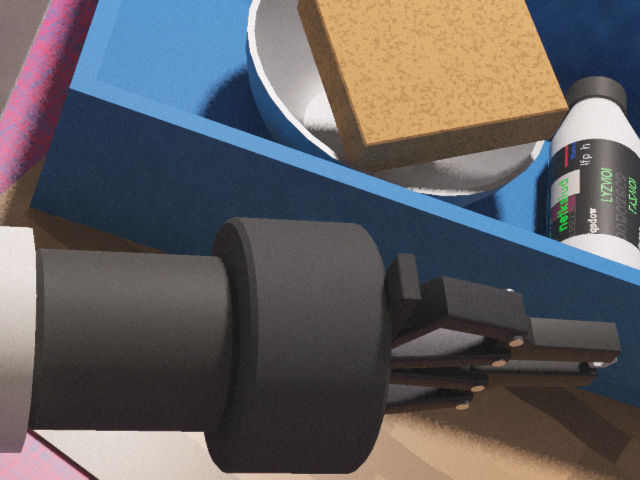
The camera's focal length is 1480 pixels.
Query: Give the depth of the spot at pixel (189, 24) relative to the camera. Answer in a sentence.
Result: It's roughly 69.5 cm from the lens.
Query: Depth of the bottle @ (595, 174) from the viewer? Tell me briefly.
Result: 67.0 cm, roughly.
Query: How far away does the spot at pixel (116, 30) sit from the point where this was shot? Tell me briefly.
Result: Maybe 67.6 cm.
Query: In this picture, how far from the camera is the spot at pixel (62, 333)? Tell me briefly.
Result: Roughly 42.5 cm.
Query: distance camera the spot at pixel (137, 195)
Tell me briefly.
Result: About 59.0 cm from the camera.
Query: Let me know the depth of the spot at pixel (494, 237). Tell me briefly.
Result: Estimated at 58.3 cm.
